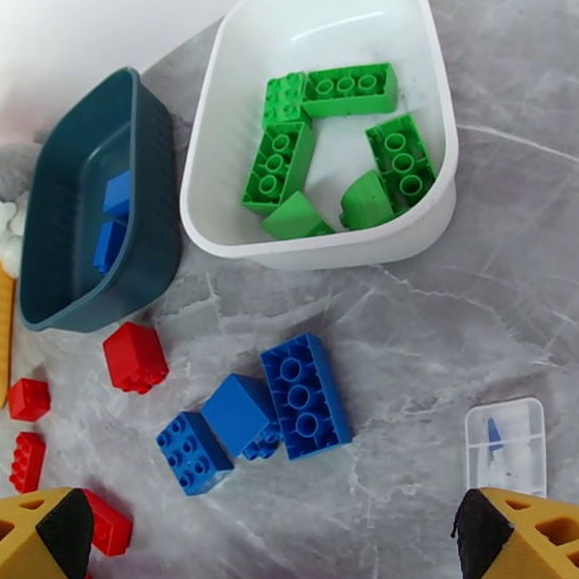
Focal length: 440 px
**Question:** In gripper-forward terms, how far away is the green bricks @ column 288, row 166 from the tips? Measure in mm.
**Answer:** 222 mm

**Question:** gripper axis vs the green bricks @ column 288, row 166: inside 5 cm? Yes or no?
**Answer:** yes

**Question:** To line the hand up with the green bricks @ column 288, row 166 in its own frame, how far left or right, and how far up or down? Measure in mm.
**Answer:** right 10 mm, then up 38 mm

